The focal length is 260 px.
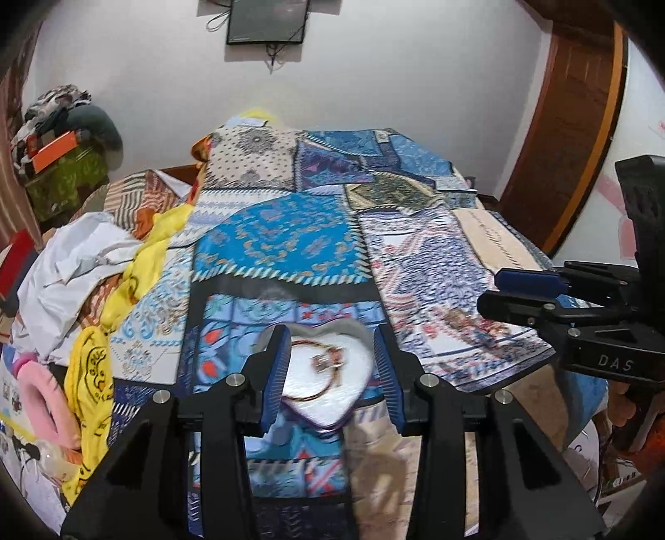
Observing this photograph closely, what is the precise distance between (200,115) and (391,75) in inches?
44.57

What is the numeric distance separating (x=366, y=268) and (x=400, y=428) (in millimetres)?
265

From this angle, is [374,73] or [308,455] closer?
[308,455]

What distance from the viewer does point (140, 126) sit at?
1.00 metres

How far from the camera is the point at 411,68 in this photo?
1150 mm

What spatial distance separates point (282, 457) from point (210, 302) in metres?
0.17

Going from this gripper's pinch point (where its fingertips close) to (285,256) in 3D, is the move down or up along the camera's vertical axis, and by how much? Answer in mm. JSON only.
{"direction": "up", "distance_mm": 50}

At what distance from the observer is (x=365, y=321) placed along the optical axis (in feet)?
0.87

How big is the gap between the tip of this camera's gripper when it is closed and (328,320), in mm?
133

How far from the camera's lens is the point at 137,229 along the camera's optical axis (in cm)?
63.4

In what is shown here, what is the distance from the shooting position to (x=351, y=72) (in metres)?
1.14

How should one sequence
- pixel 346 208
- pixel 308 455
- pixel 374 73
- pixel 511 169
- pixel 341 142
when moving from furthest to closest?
pixel 511 169 → pixel 374 73 → pixel 341 142 → pixel 346 208 → pixel 308 455

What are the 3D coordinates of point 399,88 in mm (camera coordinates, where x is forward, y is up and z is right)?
(1244, 1100, 404)

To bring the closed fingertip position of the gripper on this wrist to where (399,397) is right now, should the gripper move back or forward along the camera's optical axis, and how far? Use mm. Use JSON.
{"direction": "back", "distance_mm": 56}

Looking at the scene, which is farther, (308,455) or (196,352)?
(196,352)

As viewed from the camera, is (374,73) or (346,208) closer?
(346,208)

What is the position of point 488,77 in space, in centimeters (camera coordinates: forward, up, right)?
(119.4, 137.6, 111.9)

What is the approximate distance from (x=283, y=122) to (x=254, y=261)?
1.32 m

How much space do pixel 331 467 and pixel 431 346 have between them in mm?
132

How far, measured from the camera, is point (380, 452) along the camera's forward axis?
0.15 metres

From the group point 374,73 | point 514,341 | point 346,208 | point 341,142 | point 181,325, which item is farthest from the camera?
point 374,73

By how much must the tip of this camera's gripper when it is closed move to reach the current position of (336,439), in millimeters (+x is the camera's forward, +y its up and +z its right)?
(36, -98, 2)

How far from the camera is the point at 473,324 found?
0.743 ft

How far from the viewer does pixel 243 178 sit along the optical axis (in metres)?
0.54

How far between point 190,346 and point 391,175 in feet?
1.77

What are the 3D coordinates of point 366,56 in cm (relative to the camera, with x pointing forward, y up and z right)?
(107.1, 119.7, 18.8)

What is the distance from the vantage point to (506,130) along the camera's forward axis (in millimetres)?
1540
